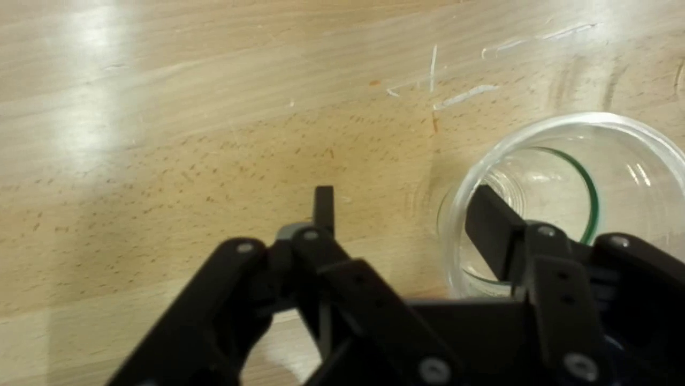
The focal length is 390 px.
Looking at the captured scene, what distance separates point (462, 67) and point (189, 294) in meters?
0.206

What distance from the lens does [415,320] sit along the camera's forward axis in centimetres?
8.1

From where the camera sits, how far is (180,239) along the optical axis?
0.245 meters

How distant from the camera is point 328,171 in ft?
0.798

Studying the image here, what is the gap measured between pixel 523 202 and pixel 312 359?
174mm

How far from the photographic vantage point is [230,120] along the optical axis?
238mm

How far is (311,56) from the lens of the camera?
9.25 inches

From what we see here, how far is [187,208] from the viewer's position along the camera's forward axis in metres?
0.243

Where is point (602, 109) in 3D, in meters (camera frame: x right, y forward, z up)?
(0.160, 0.244, 0.049)

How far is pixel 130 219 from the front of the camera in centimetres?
24.2

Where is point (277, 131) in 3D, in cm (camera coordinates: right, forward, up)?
(-4.2, 23.9, 3.5)

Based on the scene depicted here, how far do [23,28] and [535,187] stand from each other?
0.329 meters

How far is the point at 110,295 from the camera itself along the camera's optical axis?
0.811 ft

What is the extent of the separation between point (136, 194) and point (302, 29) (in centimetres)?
14.3

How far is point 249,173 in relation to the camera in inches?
9.52

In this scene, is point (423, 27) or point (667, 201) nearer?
point (423, 27)

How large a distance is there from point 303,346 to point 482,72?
208 mm

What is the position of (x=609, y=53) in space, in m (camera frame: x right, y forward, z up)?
(0.162, 0.240, 0.083)

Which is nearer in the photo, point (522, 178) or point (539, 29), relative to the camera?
point (539, 29)

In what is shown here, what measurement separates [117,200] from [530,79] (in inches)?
10.43
